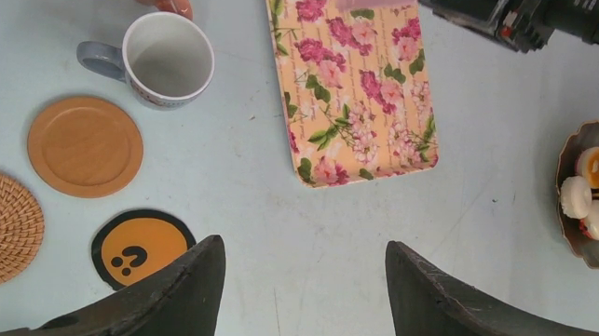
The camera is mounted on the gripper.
1. Is a small leftward camera yaw a good way to centre the wooden coaster at <85, 139>?
[a] no
[b] yes
[b] yes
2. Suppose a toy car drives from the wooden coaster at <85, 139> straight to the photo's right side. Does it have to cross the middle of the photo?
[a] no
[b] yes
[b] yes
